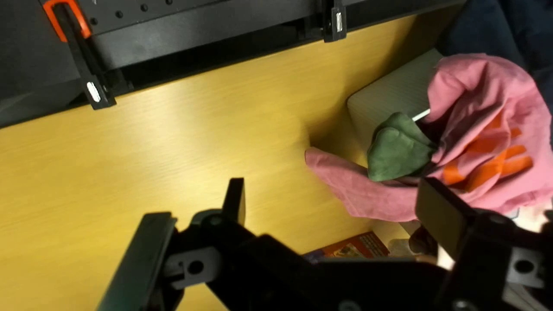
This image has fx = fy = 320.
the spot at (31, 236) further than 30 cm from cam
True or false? true
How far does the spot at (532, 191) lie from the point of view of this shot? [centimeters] 35.5 cm
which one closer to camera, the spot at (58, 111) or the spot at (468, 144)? the spot at (468, 144)
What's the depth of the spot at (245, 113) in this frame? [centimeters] 49.3 cm
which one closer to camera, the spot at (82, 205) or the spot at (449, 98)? the spot at (449, 98)
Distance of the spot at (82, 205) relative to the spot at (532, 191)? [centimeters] 60.6 cm
